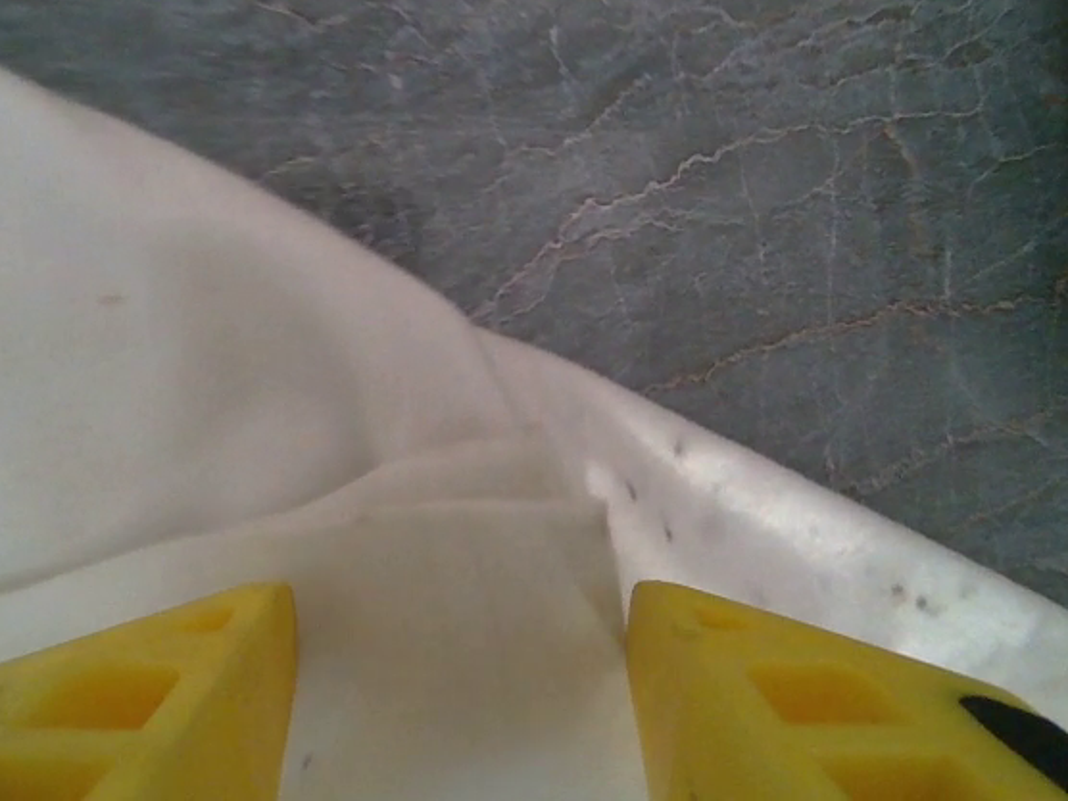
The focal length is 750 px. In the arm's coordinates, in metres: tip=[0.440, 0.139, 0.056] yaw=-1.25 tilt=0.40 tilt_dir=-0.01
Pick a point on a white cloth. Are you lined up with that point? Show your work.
White cloth: at (135, 392)
Spot straight below the gripper: (442, 548)
Error right in the picture ≈ -0.047 m
Error up in the picture ≈ 0.025 m
Picture right, in the arm's axes = (cos(yaw), sin(yaw)) = (cos(-1.25), sin(-1.25)) = (0.315, -0.949)
Picture up, in the arm's axes = (-sin(yaw), cos(yaw)) = (0.949, 0.315)
Move = error right × picture right + error up × picture up = -0.047 × (0.315, -0.949) + 0.025 × (0.949, 0.315) = (0.009, 0.052) m
New position = tip + move = (0.440, 0.139) + (0.009, 0.052) = (0.449, 0.191) m
Distance to move = √(0.009² + 0.052²) = 0.053 m
Lined up (within 0.02 m)? 0.053 ≥ 0.02, so no
